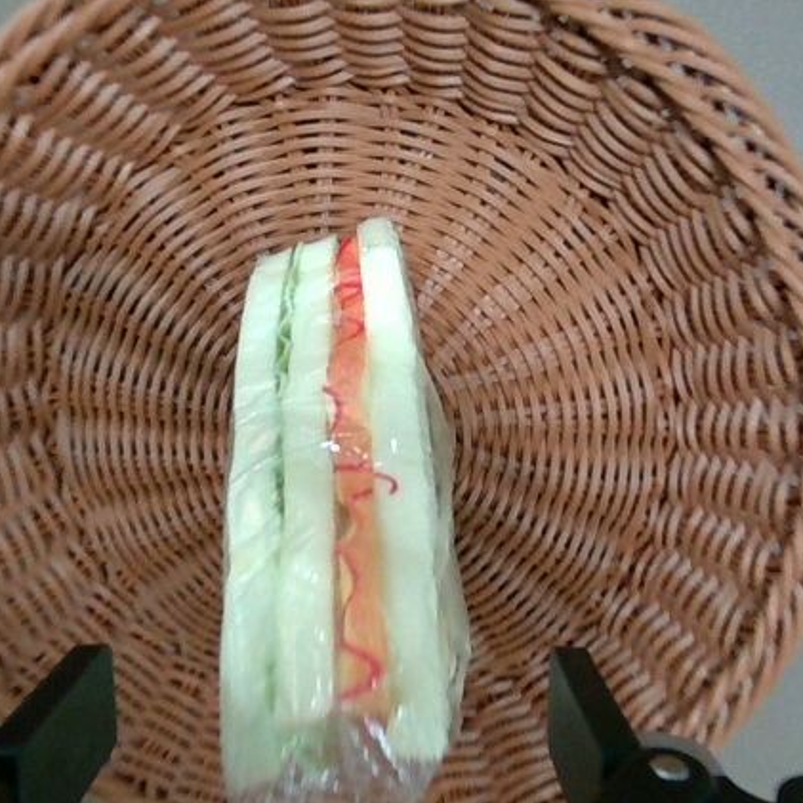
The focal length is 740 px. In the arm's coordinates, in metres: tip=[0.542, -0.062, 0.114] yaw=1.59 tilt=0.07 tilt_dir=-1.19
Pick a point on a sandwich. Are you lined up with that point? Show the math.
Sandwich: pixel (340, 529)
Spot straight below the gripper: (337, 658)
Error right in the image ≈ -0.001 m
Error up in the image ≈ 0.026 m
Image right, in the arm's axes = (cos(yaw), sin(yaw)) = (cos(1.59), sin(1.59)) = (-0.019, 1.000)
Image up, in the arm's axes = (-sin(yaw), cos(yaw)) = (-1.000, -0.019)
Move = error right × image right + error up × image up = -0.001 × (-0.019, 1.000) + 0.026 × (-1.000, -0.019) = (-0.026, -0.001) m
Target = tip + move = (0.542, -0.062) + (-0.026, -0.001) = (0.516, -0.063) m
Length of the move = √((-0.026)² + (-0.001)²) = 0.026 m
Lined up (within 0.02 m)? 0.026 ≥ 0.02, so no
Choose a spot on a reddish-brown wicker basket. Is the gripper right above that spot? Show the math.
Reddish-brown wicker basket: pixel (674, 298)
Spot straight below the gripper: (337, 658)
Error right in the image ≈ 0.096 m
Error up in the image ≈ 0.075 m
Image right, in the arm's axes = (cos(yaw), sin(yaw)) = (cos(1.59), sin(1.59)) = (-0.019, 1.000)
Image up, in the arm's axes = (-sin(yaw), cos(yaw)) = (-1.000, -0.019)
Move = error right × image right + error up × image up = 0.096 × (-0.019, 1.000) + 0.075 × (-1.000, -0.019) = (-0.077, 0.095) m
Target = tip + move = (0.542, -0.062) + (-0.077, 0.095) = (0.465, 0.033) m
Length of the move = √((-0.077)² + 0.095²) = 0.122 m
Lined up (within 0.02 m)? 0.122 ≥ 0.02, so no
